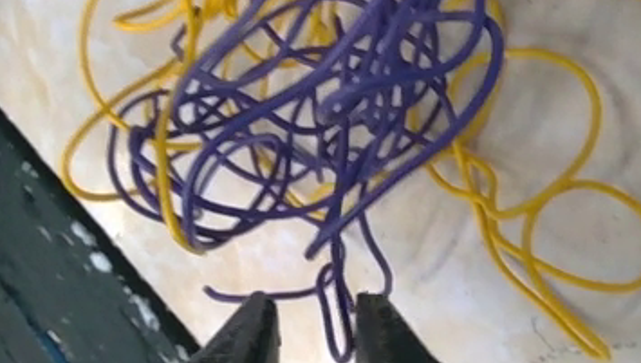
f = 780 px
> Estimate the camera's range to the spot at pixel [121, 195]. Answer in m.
0.287 metres
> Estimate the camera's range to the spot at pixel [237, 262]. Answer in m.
0.251 metres
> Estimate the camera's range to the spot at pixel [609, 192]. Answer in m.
0.160 metres
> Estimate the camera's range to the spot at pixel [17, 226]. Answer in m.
0.353 metres
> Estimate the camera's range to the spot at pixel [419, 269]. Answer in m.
0.201 metres
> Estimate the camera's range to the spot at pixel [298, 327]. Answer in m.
0.235 metres
